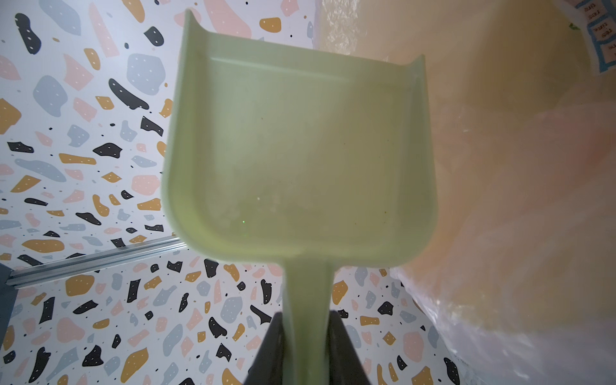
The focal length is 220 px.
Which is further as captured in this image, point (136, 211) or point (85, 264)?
point (85, 264)

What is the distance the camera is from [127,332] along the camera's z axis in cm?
51.4

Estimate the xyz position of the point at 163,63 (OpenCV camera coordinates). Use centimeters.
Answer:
(-22.2, -20.5, 34.1)

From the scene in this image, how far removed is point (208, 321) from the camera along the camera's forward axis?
1.760ft

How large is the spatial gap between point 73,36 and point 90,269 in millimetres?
533

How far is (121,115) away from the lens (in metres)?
0.374

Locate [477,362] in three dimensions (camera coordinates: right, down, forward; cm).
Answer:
(7.5, 6.4, 9.3)

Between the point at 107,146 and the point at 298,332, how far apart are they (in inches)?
19.99

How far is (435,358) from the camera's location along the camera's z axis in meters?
0.513

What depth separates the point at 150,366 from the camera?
0.483 m

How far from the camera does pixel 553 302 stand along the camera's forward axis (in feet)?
0.195

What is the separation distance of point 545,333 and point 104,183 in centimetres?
62.7

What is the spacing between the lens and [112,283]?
1.856ft

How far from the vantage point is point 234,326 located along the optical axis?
21.02 inches

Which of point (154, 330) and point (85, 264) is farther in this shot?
point (85, 264)

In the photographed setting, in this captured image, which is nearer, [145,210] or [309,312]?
[309,312]

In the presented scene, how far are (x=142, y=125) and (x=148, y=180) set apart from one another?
127mm

